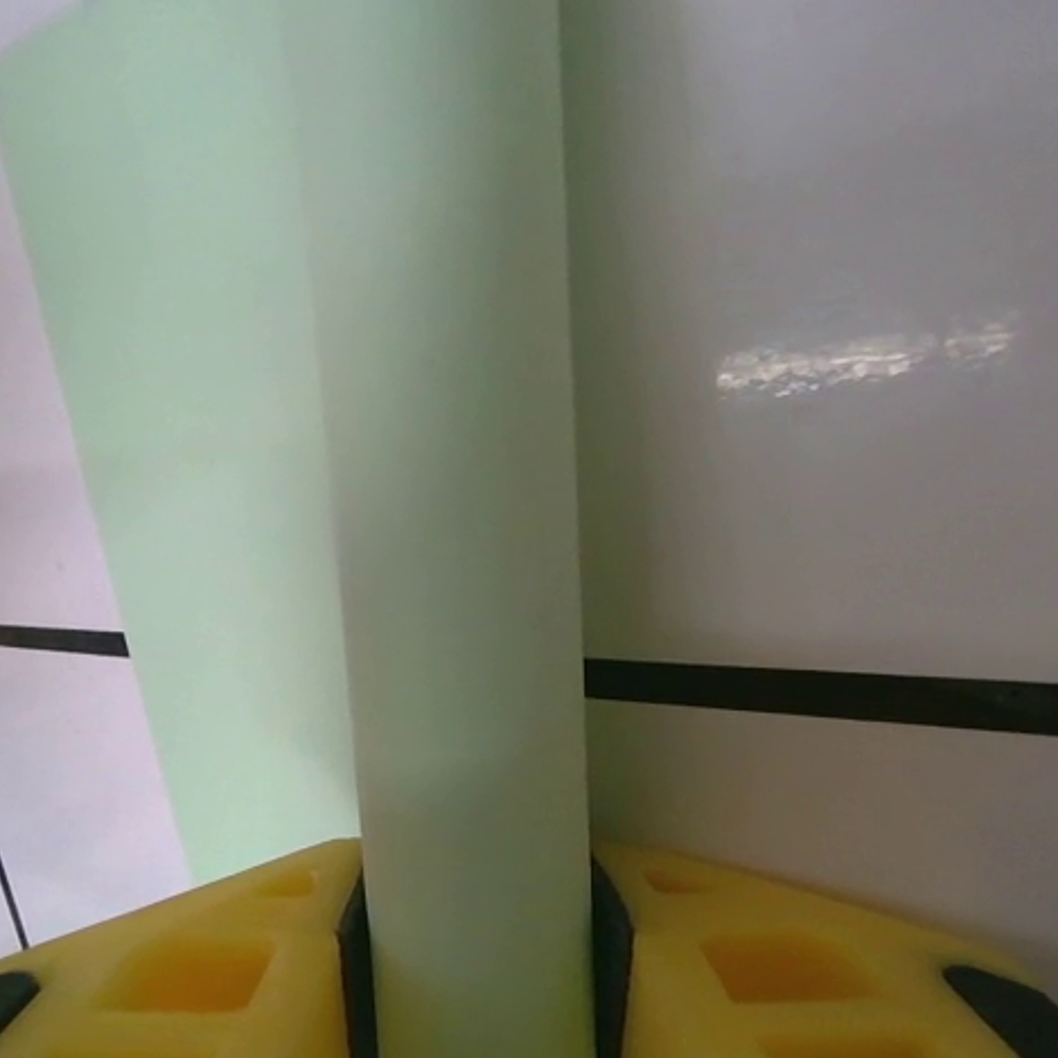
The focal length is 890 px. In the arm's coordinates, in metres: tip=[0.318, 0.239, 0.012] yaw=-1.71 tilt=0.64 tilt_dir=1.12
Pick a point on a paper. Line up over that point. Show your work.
Paper: pixel (459, 567)
Spot straight below the gripper: (514, 855)
Offset right in the picture ≈ 0.009 m, after correcting for the viewing angle (in raw pixels, the point is left of the landing spot)
Offset up in the picture ≈ 0.040 m
Picture right, in the arm's axes = (cos(yaw), sin(yaw)) = (cos(-1.71), sin(-1.71)) = (-0.139, -0.990)
Picture up, in the arm's axes = (-sin(yaw), cos(yaw)) = (0.990, -0.139)
Move = offset right · picture right + offset up · picture up = 0.009 · (-0.139, -0.990) + 0.040 · (0.990, -0.139) = (0.038, -0.014) m
Target = tip + move = (0.318, 0.239) + (0.038, -0.014) = (0.356, 0.225) m
Length of the move = √(0.038² + (-0.014)²) = 0.040 m
Already lined up (within 0.02 m)? 0.040 ≥ 0.02, so no
